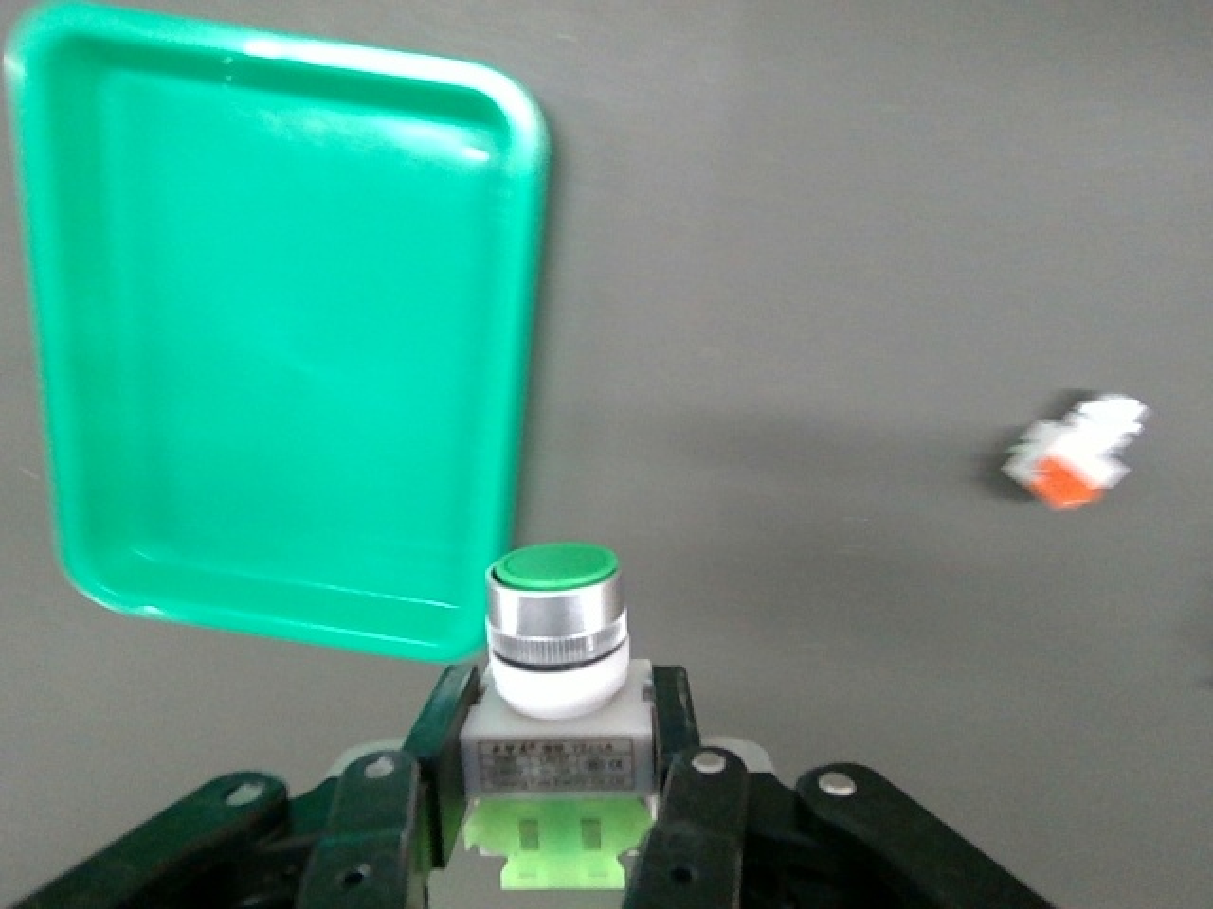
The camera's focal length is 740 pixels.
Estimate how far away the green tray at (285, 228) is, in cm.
39.9
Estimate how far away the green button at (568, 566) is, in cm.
15.3
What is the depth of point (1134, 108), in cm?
36.2
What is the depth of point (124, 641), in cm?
48.8
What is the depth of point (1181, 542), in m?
0.428
